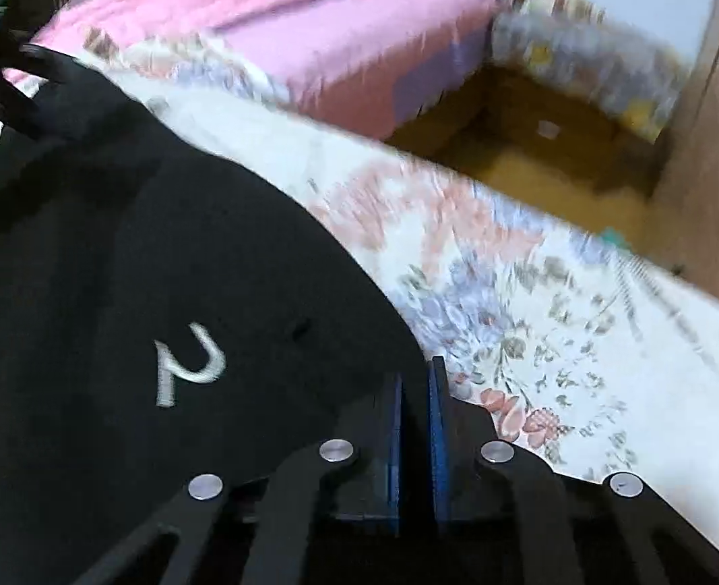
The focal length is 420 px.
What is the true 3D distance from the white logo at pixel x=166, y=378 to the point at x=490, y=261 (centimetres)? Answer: about 15.5 cm
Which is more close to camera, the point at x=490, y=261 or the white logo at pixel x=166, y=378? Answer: the white logo at pixel x=166, y=378
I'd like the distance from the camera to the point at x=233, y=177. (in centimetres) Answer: about 22.0 cm
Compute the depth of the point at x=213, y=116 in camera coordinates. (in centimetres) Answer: about 29.8 cm
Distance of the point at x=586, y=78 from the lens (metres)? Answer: about 0.893 m
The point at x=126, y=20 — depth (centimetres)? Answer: about 72.1 cm
